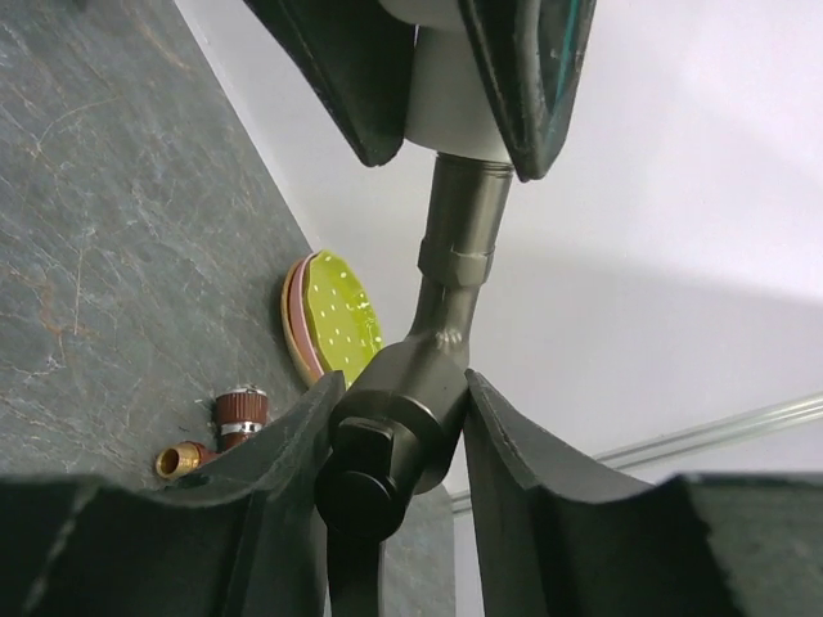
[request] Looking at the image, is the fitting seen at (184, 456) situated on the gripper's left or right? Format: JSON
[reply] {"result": "left"}
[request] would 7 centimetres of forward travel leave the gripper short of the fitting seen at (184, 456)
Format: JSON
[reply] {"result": false}
